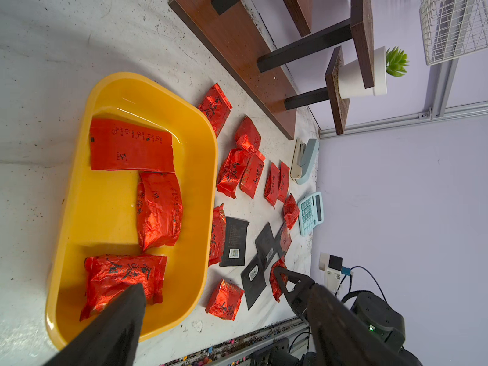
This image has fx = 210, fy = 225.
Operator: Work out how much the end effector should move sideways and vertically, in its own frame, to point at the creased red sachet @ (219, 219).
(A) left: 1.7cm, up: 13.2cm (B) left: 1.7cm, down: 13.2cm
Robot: B
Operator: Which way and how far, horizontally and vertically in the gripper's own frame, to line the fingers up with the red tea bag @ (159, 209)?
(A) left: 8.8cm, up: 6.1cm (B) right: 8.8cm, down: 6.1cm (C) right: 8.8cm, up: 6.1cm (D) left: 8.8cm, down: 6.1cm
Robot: D
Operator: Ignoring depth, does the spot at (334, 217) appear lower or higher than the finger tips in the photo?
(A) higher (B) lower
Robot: A
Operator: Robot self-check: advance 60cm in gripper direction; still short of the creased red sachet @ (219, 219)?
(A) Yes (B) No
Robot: B
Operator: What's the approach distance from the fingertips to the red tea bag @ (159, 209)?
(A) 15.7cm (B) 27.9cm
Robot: A
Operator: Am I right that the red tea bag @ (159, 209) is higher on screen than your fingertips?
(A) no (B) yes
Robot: B
